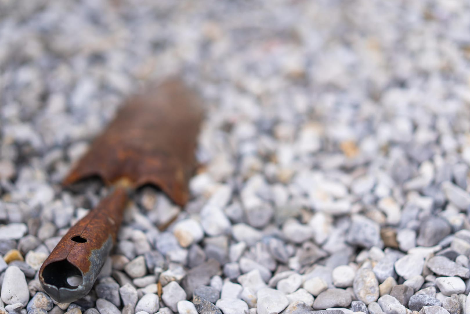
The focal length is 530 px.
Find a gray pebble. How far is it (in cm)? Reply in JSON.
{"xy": [200, 275], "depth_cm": 30.7}
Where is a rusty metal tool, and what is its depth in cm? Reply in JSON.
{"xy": [125, 169], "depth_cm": 34.9}
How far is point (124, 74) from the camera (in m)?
0.460
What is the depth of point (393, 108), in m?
0.409
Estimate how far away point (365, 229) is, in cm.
32.1
